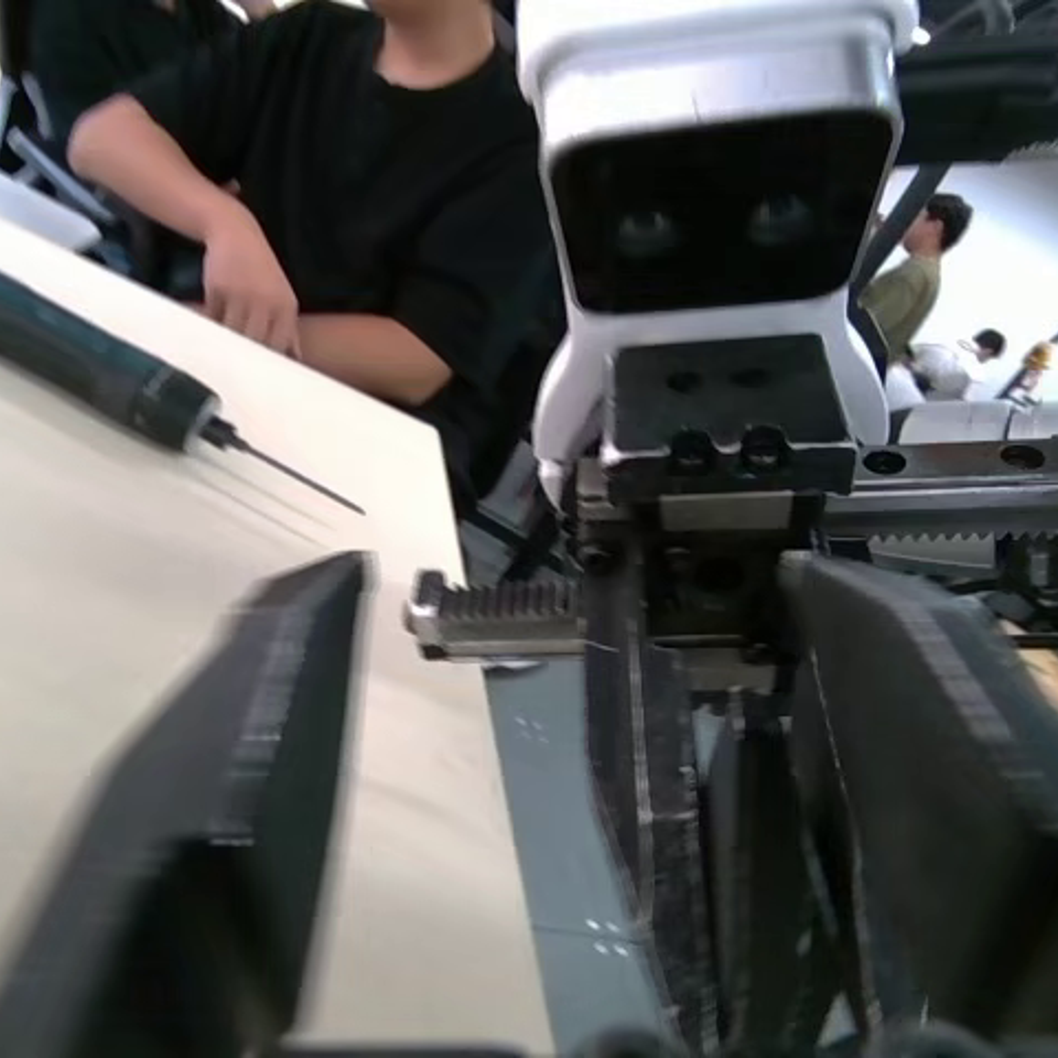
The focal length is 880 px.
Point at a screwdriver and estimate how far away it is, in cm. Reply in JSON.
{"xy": [51, 349], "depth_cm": 45.0}
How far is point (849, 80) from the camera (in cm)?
9.7
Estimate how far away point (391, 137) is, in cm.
95.8
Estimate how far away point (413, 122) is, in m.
0.95
